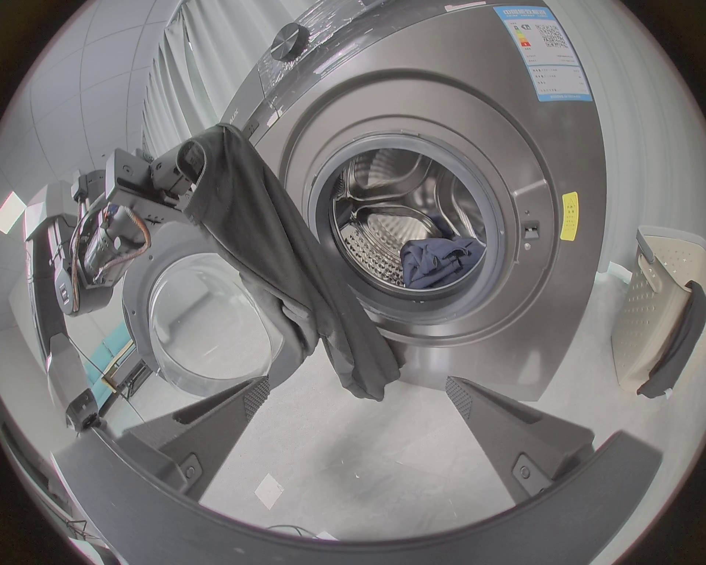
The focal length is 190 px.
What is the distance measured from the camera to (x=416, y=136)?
17.6 cm

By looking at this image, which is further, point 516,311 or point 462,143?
point 516,311

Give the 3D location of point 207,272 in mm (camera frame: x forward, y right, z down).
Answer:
(306, -274, -19)

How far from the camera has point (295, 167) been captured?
28.5 cm

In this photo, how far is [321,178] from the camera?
0.883 feet

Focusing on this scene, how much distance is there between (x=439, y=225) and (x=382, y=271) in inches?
8.14

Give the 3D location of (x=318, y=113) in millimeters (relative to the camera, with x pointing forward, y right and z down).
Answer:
(207, -48, -232)

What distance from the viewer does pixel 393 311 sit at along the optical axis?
37.8cm

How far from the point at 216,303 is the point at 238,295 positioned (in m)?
0.051

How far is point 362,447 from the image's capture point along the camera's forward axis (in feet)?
1.415

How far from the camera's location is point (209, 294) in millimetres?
317

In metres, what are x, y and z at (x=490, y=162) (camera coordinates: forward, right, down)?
(0.158, 0.149, -0.130)

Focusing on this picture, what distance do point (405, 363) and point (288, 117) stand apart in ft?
1.865

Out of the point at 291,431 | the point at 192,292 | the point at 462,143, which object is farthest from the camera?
the point at 291,431

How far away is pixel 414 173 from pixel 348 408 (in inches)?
28.53

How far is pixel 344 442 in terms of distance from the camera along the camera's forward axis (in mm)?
459

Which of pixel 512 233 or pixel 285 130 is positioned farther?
pixel 285 130

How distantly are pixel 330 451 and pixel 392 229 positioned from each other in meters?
0.709

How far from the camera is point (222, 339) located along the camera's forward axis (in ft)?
1.155

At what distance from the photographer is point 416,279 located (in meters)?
0.477

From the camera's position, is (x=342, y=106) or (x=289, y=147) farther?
(x=289, y=147)

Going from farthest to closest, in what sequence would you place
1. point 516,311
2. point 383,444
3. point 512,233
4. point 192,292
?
point 383,444 → point 192,292 → point 516,311 → point 512,233

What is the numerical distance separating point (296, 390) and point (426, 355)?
563 millimetres
